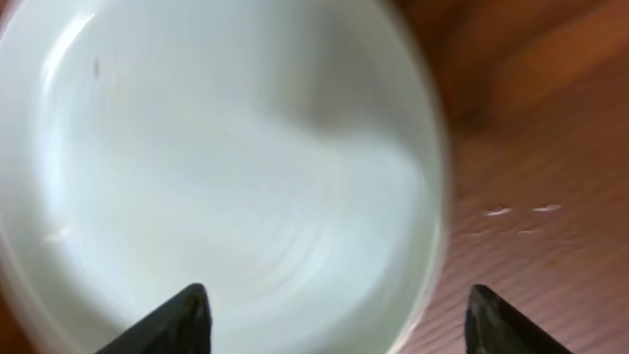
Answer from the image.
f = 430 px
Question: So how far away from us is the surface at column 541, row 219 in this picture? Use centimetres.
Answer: The depth is 14.3 cm.

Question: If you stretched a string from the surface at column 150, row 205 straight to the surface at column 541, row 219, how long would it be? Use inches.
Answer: That's roughly 5.9 in.

